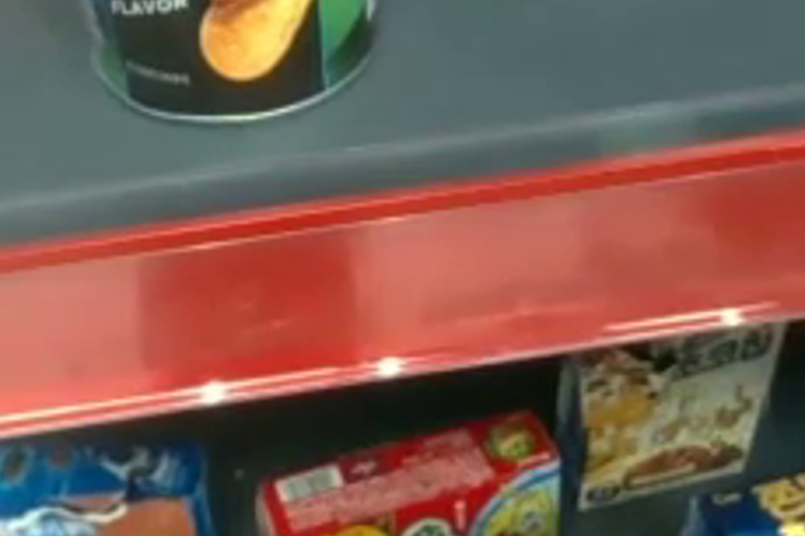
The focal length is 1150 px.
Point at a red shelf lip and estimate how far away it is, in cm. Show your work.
Pixel: (358, 260)
Edge pixels: (364, 202), (389, 372)
Size in the image = √((389 − 364)² + (372 − 202)²) = 172 px
Actual size ≈ 3.8 cm
Depth = focal length × actual size / size in the image = 1150 × 3.8 / 172 = 25.4 cm
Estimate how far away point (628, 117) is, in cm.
23.9
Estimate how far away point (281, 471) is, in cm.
61.6
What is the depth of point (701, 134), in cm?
23.9
